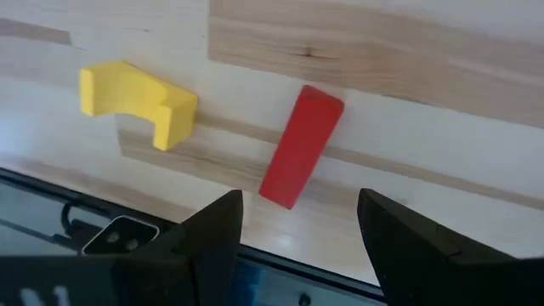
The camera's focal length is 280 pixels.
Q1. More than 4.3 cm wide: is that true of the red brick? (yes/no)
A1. no

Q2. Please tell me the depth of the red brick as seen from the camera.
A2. It's roughly 15.8 cm from the lens.

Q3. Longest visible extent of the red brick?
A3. Roughly 7.6 cm at its longest.

